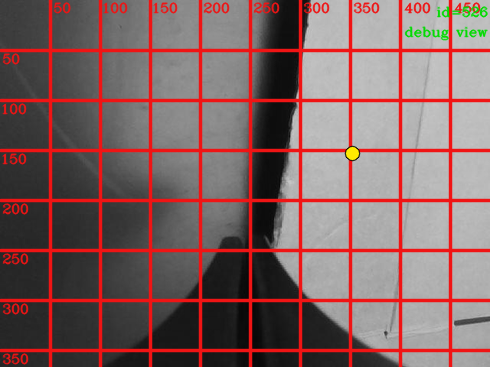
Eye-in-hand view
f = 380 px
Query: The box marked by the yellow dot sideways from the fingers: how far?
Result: 5.8 centimeters right
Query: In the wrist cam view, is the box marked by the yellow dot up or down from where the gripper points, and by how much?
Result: 0.6 centimeters up
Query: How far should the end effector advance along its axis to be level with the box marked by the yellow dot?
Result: 8.9 centimeters
